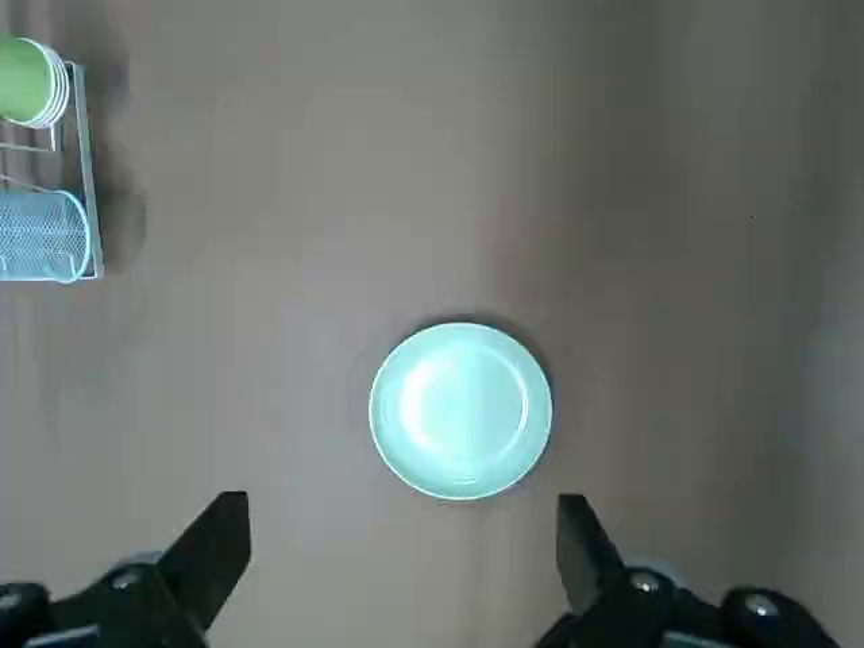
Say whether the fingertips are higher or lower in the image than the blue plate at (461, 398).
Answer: lower
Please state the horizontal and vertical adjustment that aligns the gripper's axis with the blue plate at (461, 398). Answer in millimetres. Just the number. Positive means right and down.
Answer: (31, 81)
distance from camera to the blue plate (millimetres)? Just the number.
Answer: 596
